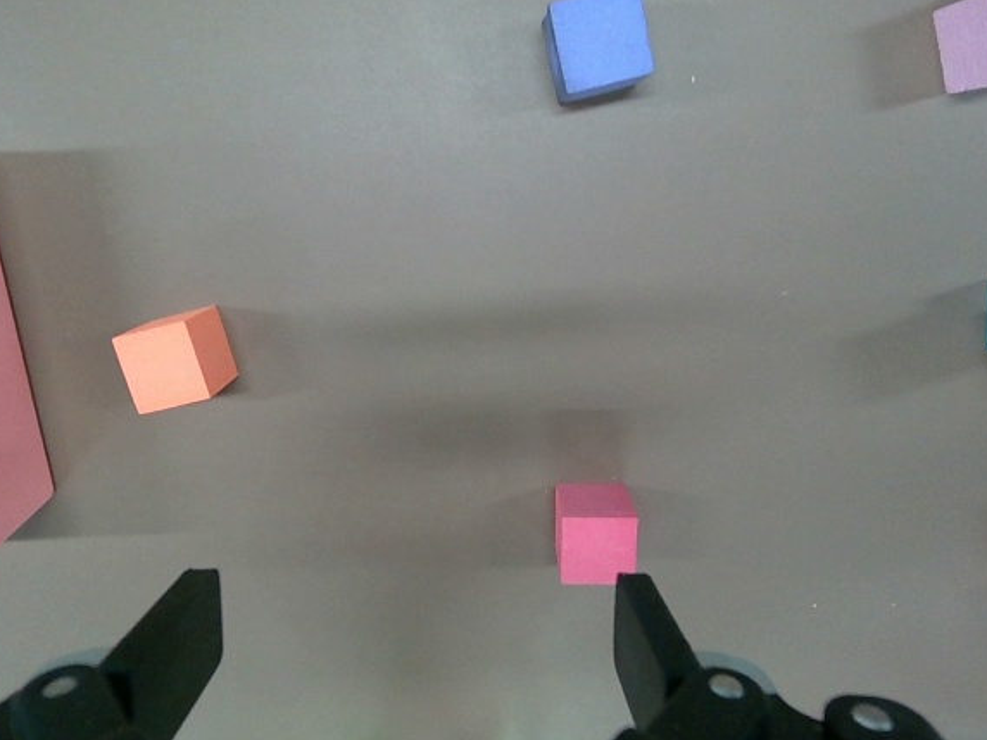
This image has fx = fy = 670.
- The gripper needs to line up with the block @ (597, 30); what side-to-side move does that take?
A. left: 9.7 centimetres B. right: 9.7 centimetres
- B. right: 9.7 centimetres
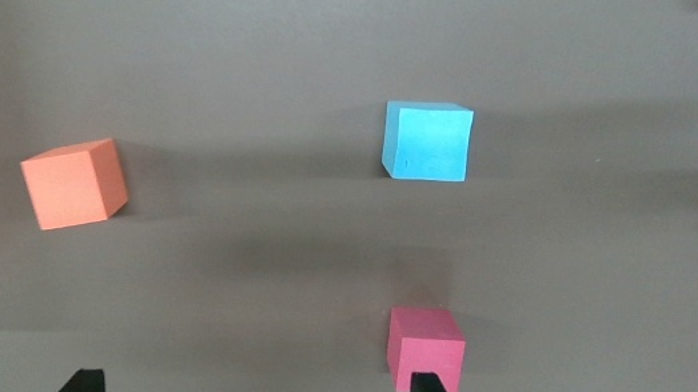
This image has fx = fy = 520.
- The gripper needs to line up with the blue block @ (426, 142); what side-to-side move does that take?
A. right: 11.9 centimetres B. left: 11.9 centimetres
- A. right: 11.9 centimetres
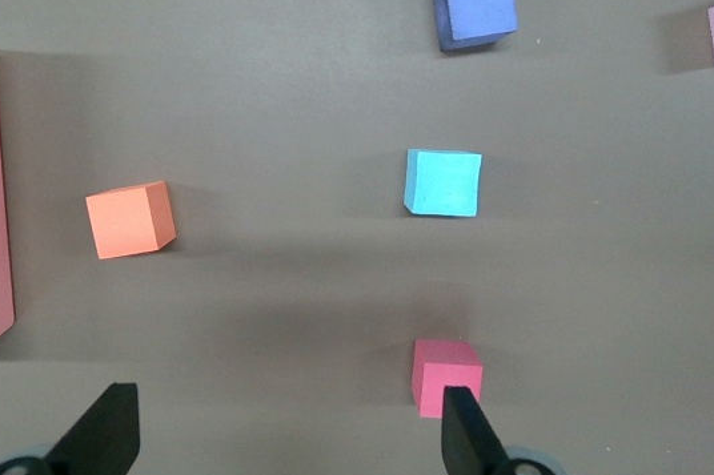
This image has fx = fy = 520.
- The gripper needs to line up with the blue block @ (441, 186); what side-to-side move does that take?
A. left: 11.8 centimetres B. right: 11.8 centimetres
- B. right: 11.8 centimetres
